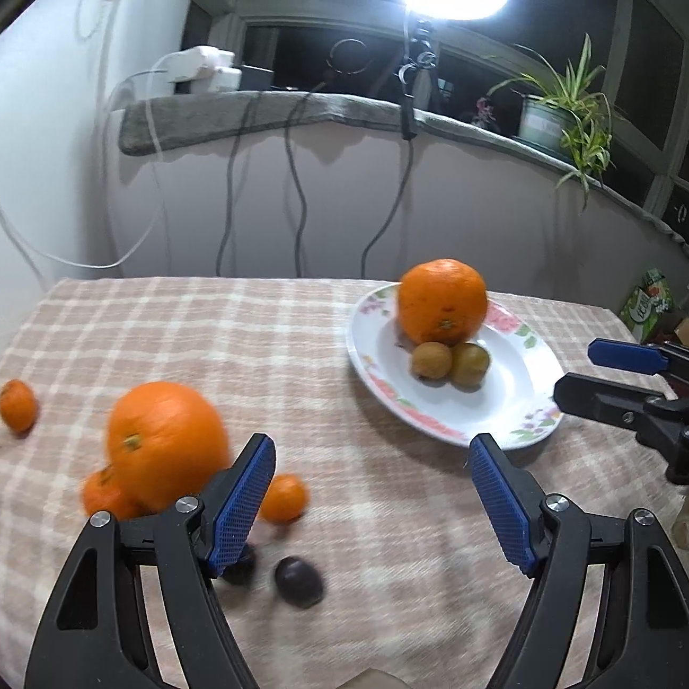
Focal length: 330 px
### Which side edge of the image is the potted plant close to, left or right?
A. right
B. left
A

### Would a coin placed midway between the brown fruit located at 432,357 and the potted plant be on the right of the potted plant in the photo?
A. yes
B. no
B

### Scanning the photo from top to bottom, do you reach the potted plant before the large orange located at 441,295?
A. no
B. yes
B

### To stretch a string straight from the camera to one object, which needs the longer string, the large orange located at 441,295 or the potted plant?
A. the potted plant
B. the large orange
A

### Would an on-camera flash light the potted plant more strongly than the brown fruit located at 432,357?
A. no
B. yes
A

